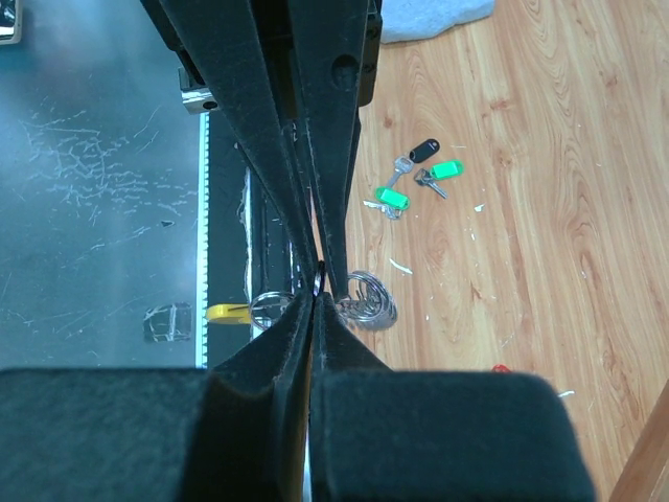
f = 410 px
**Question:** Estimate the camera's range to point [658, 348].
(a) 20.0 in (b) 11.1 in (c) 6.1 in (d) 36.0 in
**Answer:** a

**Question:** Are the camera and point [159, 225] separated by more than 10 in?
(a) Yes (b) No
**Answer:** a

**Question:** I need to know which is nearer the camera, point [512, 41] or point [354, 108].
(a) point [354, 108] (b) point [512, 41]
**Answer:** a

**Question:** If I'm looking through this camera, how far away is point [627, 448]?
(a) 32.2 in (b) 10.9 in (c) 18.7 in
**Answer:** c

